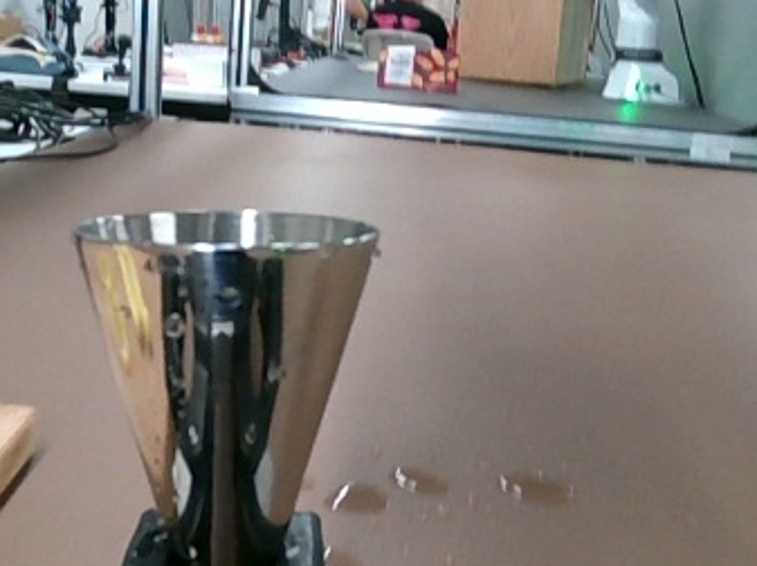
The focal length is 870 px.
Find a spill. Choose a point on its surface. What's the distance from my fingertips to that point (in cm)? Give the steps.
Where the fingertips would meet: pixel (229, 562), depth ≈ 16.4 cm
Spill: pixel (533, 488), depth ≈ 34.2 cm
Forward = object depth - fingertip depth = 34.2 - 16.4 = 17.8 cm
Right of the fingertips ≈ 10.9 cm
Down from the fingertips ≈ 3.8 cm
Straight-line distance = √(forward² + right² + down²) = √(17.8² + 10.9² + 3.8²) = 21.2 cm
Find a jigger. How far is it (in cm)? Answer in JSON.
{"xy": [227, 304], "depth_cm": 11.0}
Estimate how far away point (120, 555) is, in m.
0.282
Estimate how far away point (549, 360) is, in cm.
47.6
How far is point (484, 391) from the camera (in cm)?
42.9
